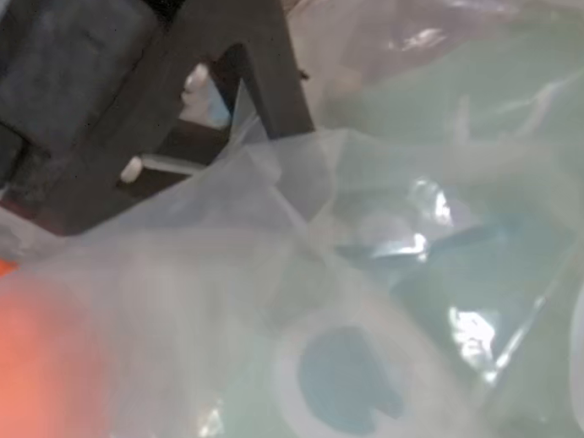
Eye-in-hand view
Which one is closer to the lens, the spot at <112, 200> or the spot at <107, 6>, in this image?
The spot at <107, 6>
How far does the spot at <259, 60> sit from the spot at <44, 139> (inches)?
2.0 in
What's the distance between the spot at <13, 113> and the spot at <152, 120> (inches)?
1.2 in
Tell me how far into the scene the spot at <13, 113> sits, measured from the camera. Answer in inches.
3.6 in
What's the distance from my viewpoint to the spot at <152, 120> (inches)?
4.5 in
